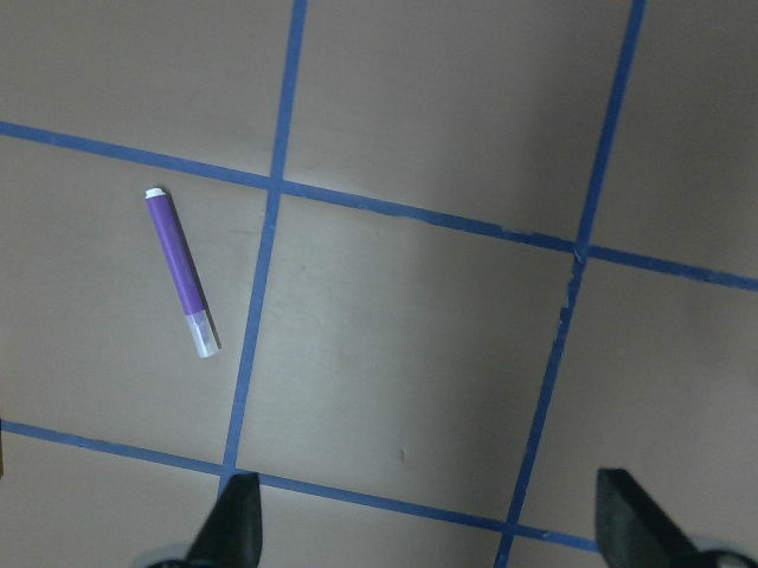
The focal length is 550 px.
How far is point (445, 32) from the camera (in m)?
0.402
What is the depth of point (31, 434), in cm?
45.7
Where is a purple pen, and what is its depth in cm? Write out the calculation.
Location: (181, 273)
Edges: (154, 187), (211, 355)
Apparent size = √((211 - 154)² + (355 - 187)²) = 177 px
Real size ≈ 13.6 cm
Depth = focal length · real size / apparent size = 550 · 13.6 / 177 = 42.3 cm
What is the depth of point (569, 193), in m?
0.420
